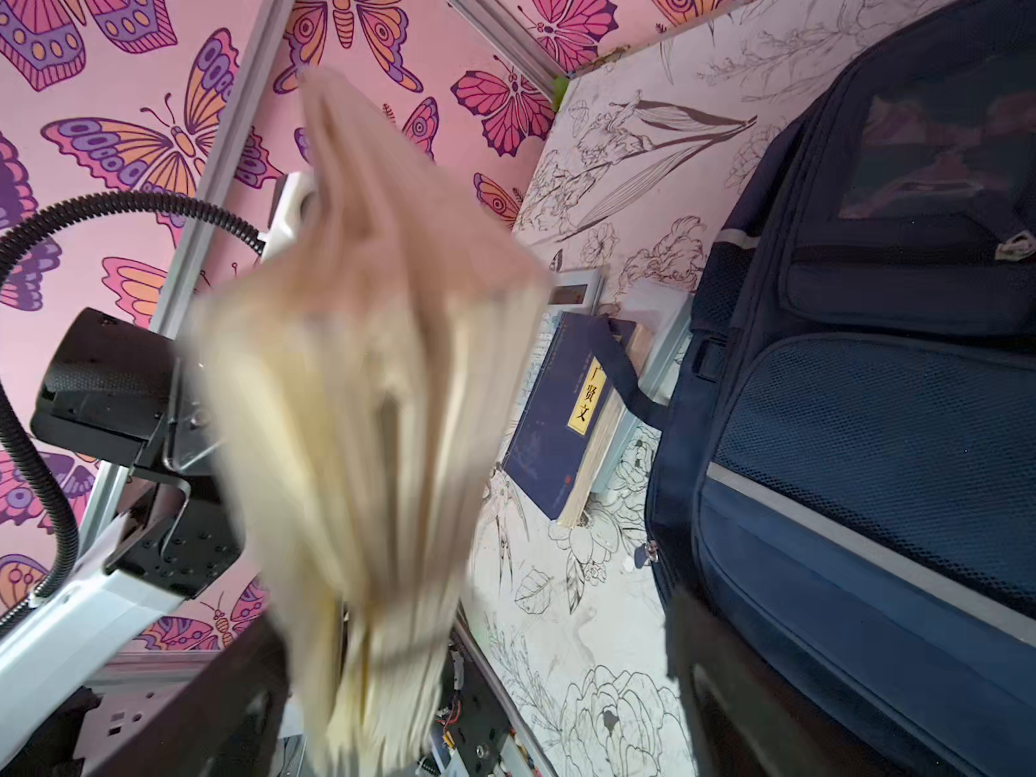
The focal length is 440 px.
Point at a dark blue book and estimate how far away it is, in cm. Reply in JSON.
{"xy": [569, 395], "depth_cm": 44.2}
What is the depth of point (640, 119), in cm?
52.9
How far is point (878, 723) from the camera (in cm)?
19.1
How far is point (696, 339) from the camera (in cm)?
34.1
